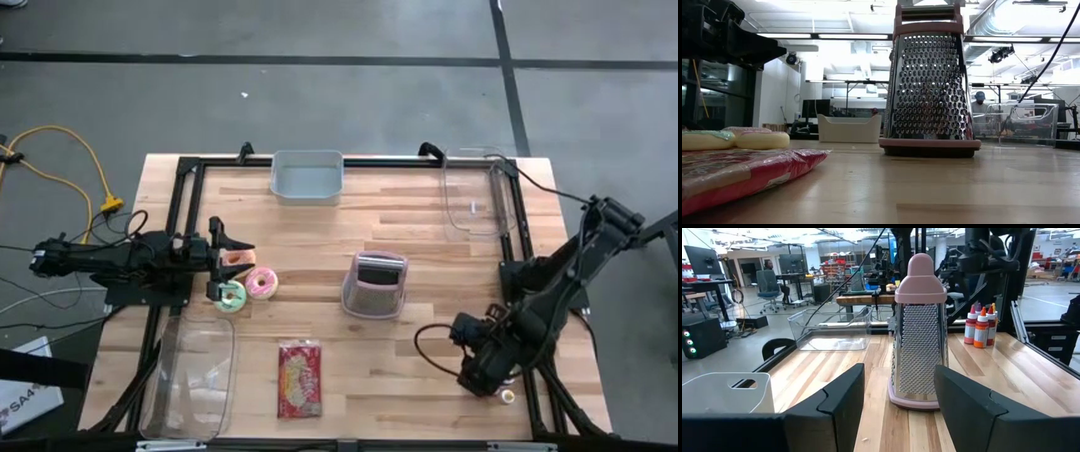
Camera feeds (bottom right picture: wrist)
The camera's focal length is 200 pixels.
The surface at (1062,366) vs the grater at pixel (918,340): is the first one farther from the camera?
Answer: Yes
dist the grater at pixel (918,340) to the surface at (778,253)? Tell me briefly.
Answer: Close to 4.92 m.
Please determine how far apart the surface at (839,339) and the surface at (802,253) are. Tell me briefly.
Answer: About 4.23 m.
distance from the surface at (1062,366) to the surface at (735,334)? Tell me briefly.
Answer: Roughly 4.08 m in a straight line.
